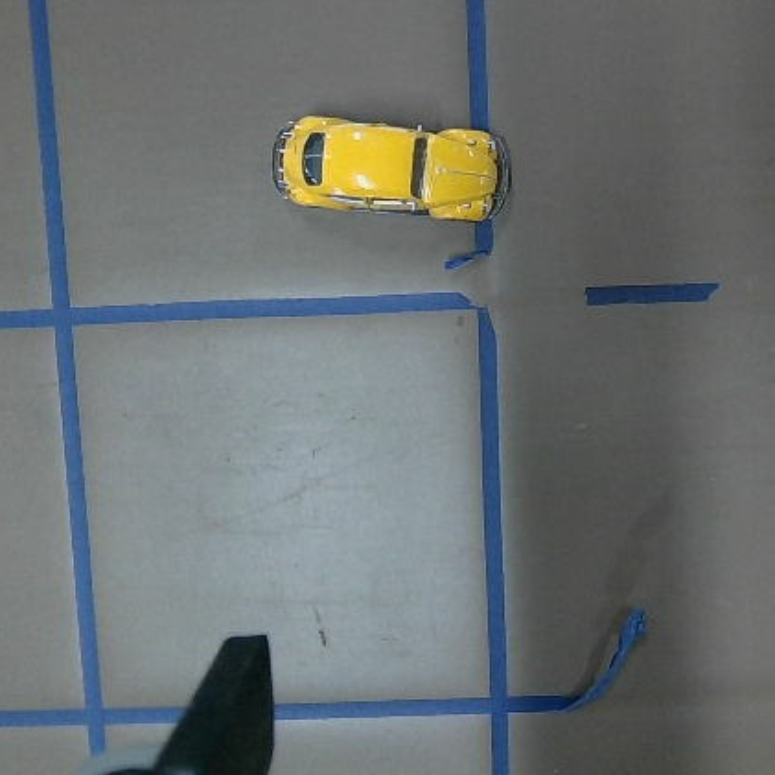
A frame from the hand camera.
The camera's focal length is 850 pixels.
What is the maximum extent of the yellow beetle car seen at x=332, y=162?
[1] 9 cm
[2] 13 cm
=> [2] 13 cm
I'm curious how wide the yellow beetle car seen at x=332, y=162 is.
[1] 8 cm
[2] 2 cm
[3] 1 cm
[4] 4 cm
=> [4] 4 cm
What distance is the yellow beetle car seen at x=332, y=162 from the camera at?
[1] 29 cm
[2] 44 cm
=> [2] 44 cm
